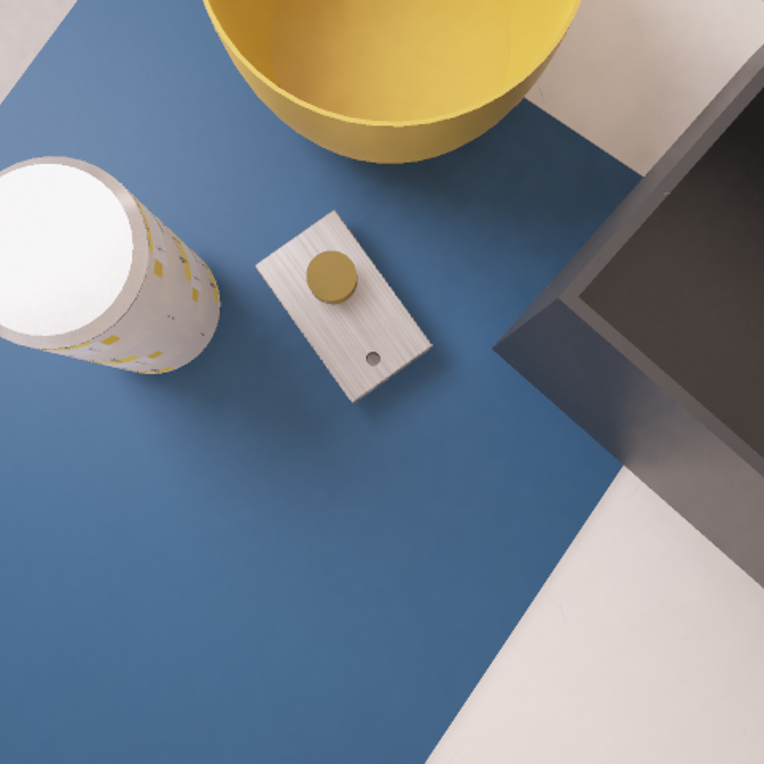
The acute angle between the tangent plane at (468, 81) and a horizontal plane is 0 degrees.
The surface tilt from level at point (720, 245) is 0 degrees.
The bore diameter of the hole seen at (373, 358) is 7 millimeters.
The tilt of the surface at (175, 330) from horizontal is 90 degrees.
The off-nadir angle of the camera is 4 degrees.
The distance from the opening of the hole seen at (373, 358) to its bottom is 13 millimeters.
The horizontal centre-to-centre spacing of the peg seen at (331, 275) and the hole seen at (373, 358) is 41 millimeters.
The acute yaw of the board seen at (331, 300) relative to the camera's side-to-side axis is 54 degrees.
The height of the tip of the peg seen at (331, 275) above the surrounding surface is 11 millimeters.
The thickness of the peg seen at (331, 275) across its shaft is 23 millimeters.
